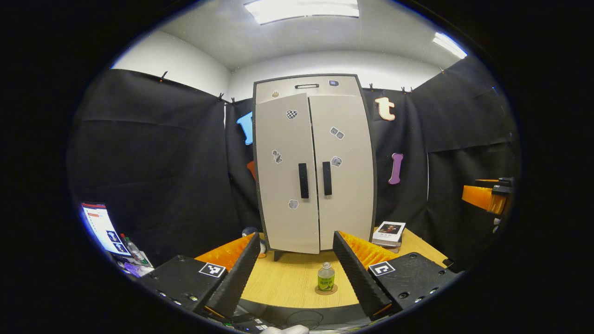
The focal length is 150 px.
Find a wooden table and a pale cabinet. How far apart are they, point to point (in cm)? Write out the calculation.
Wooden table: at (287, 282), depth ≈ 49.4 cm
Pale cabinet: at (315, 167), depth ≈ 53.8 cm
Gap across the image ≈ 60.5 cm
Depth gap = 53.8 - 49.4 = 4.4 cm
Straight-line distance = √(gap across the image² + depth gap²) = √(60.5² + 4.4²) = 60.7 cm
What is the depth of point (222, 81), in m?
1.50
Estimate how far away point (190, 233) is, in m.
0.77
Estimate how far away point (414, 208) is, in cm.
97.5
